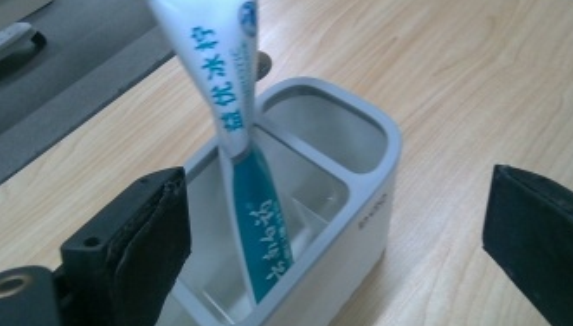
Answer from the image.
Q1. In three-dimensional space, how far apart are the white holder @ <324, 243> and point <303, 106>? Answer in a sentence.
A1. That's roughly 0.083 m.

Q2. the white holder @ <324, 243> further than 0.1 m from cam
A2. yes

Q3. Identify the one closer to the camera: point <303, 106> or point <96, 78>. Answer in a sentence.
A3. I'd say point <303, 106>.

